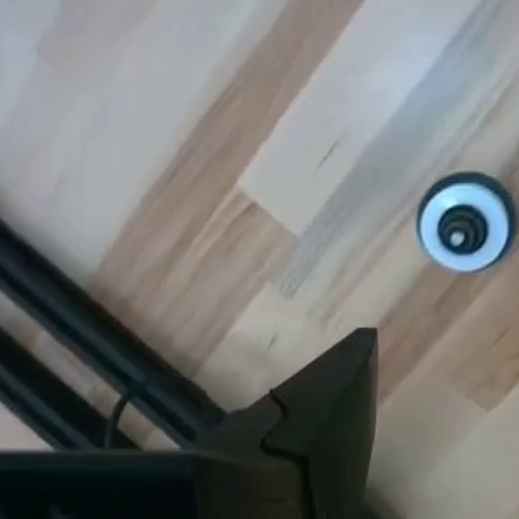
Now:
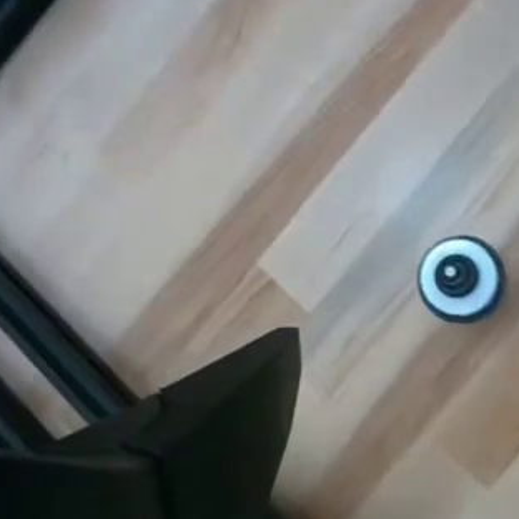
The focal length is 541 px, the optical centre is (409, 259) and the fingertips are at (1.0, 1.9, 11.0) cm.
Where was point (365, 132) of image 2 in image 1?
[351, 24]
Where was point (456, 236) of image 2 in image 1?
[461, 176]
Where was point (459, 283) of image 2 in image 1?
[466, 244]
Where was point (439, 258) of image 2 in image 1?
[443, 210]
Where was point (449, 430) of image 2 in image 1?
[450, 355]
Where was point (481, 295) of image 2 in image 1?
[488, 252]
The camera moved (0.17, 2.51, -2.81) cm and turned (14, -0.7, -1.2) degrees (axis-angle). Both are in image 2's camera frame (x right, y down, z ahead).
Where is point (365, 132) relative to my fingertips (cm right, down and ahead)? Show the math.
Match in image 1: (351, 24)
Lens distortion: small
Without the rotation = (351, 24) rotated by (-14, 0.7, 1.2) degrees = (365, 168)
Parallax in y = 168 - 132 = 36 px
Pixels from centre = 168 - 259 = -91 px
Depth = (focal length × move down - pixels from centre × move ahead) / parallax = (541 × 2.51 - (-91) × (-2.81)) / 36 = (1357.91 - 255.71) / 36 = 1102.2 / 36 = 30.6 cm
Right of the camera = (x - centre x) × depth / focal length = (365 - 409) × 30.6 / 541 = -2.5 cm
Down from the camera = (y - centre y) × depth / focal length = (132 - 259) × 30.6 / 541 = -7.2 cm
From the fingertips = (right, down, depth) - fingertips = (-2.5, -7.2, 30.6) - (1.0, 1.9, 11.0) = (-3.5, -9.1, 19.6) cm
Is that point where the fingertips would close? no
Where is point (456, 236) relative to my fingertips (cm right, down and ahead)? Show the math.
Match in image 1: (461, 176)
Lens distortion: small
Without the rotation = (461, 176) rotated by (-14, 0.7, 1.2) degrees = (468, 310)
Parallax in y = 310 - 236 = 74 px
Pixels from centre = 310 - 259 = 51 px
Depth = (focal length × move down - pixels from centre × move ahead) / parallax = (541 × 2.51 - 51 × (-2.81)) / 74 = (1357.91 - (-143.31)) / 74 = 1501.22 / 74 = 20.3 cm
Right of the camera = (x - centre x) × depth / focal length = (456 - 409) × 20.3 / 541 = 1.8 cm
Down from the camera = (y - centre y) × depth / focal length = (236 - 259) × 20.3 / 541 = -0.9 cm
From the fingertips = (right, down, depth) - fingertips = (1.8, -0.9, 20.3) - (1.0, 1.9, 11.0) = (0.8, -2.8, 9.3) cm
Is that point where the fingertips would close? no
